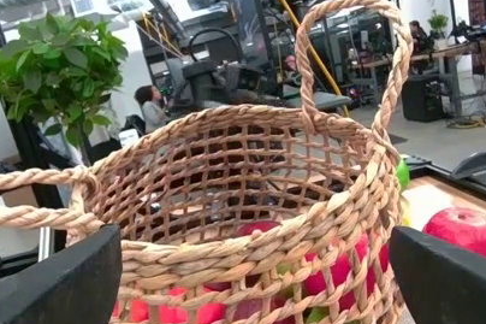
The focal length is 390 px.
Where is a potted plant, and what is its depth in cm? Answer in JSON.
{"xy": [53, 76], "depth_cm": 57.0}
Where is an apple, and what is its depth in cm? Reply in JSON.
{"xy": [460, 225], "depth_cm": 39.8}
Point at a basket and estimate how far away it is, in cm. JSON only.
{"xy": [241, 165], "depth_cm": 47.7}
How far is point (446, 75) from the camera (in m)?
4.190
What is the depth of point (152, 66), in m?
4.870
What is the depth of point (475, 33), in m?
3.782
